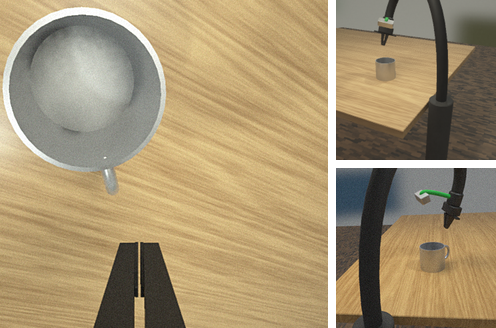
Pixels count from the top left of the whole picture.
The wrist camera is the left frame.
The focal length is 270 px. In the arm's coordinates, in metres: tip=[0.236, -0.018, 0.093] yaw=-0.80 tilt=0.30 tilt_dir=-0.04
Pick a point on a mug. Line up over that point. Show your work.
Mug: pixel (85, 91)
Spot straight below the gripper: (118, 184)
Offset right in the picture ≈ -0.016 m
Offset up in the picture ≈ 0.057 m
Picture right, in the arm's axes = (cos(yaw), sin(yaw)) = (cos(-0.80), sin(-0.80)) = (0.697, -0.717)
Picture up, in the arm's axes = (-sin(yaw), cos(yaw)) = (0.717, 0.697)
Move = offset right * picture right + offset up * picture up = -0.016 * (0.697, -0.717) + 0.057 * (0.717, 0.697) = (0.030, 0.051) m
New position = tip + move = (0.236, -0.018) + (0.030, 0.051) = (0.266, 0.033) m
Length of the move = sqrt(0.030^2 + 0.051^2) = 0.059 m
Lined up before the move (within 0.02 m)? 0.059 >= 0.02, so no
